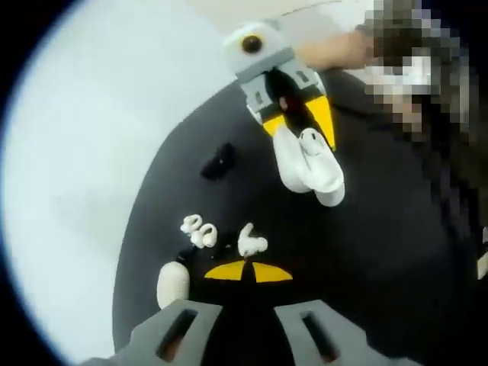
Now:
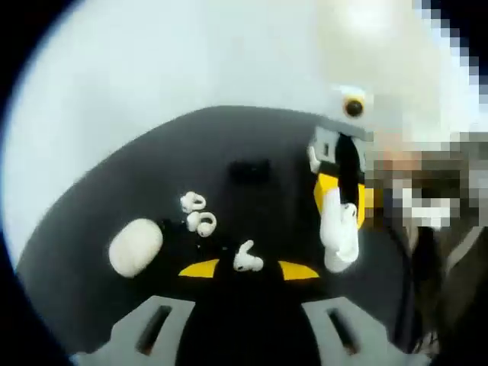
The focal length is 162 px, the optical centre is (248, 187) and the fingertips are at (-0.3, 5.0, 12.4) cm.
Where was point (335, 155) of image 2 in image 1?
[268, 96]
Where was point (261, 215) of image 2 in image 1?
[245, 195]
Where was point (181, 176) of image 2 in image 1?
[173, 208]
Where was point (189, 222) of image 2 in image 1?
[194, 242]
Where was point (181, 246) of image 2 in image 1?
[202, 264]
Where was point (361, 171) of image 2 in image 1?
[302, 89]
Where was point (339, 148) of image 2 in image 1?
[270, 86]
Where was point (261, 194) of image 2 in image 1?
[237, 177]
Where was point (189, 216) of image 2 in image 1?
[192, 238]
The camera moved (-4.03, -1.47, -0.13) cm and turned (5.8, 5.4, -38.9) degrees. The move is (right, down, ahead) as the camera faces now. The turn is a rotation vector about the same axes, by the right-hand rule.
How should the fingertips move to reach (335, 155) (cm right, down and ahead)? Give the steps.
In image 1: (268, 96)
Lens distortion: noticeable, but triangulation still works here
Corrected for the turn = (268, 96) rotated by (-5.8, -5.4, 38.9) degrees = (297, 142)
Shift in x = 297 - 335 = -38 px
Pixels from centre = 297 - 248 = 49 px
Depth = (focal length * move right - pixels from centre * move ahead) / shift = (162 * (-4.03) - 49 * (-0.13)) / (-38) = (-652.86 - (-6.37)) / (-38) = -646.49 / (-38) = 17.0 cm
Right of the camera ≈ 10.3 cm
Down from the camera ≈ -3.8 cm
Offset = (right, down, depth) - fingertips = (10.3, -3.8, 17.0) - (-0.3, 5.0, 12.4) = (10.6, -8.8, 4.6) cm
Between the fingers? no
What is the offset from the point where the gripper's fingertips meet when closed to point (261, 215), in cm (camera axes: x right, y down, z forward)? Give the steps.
In image 1: (245, 195)
Lens distortion: small
Corrected for the turn = (245, 195) rotated by (-5.8, -5.4, 38.9) degrees = (221, 202)
Shift in x = 221 - 261 = -40 px
Pixels from centre = 221 - 248 = -27 px
Depth = (focal length * move right - pixels from centre * move ahead) / shift = (162 * (-4.03) - (-27) * (-0.13)) / (-40) = (-652.86 - 3.51) / (-40) = -656.37 / (-40) = 16.4 cm
Right of the camera = (x - centre x) * depth / focal length = (261 - 248) * 16.4 / 162 = 1.3 cm
Down from the camera = (y - centre y) * depth / focal length = (215 - 187) * 16.4 / 162 = 2.8 cm
Offset = (right, down, depth) - fingertips = (1.3, 2.8, 16.4) - (-0.3, 5.0, 12.4) = (1.6, -2.2, 4.0) cm
Between the fingers? no
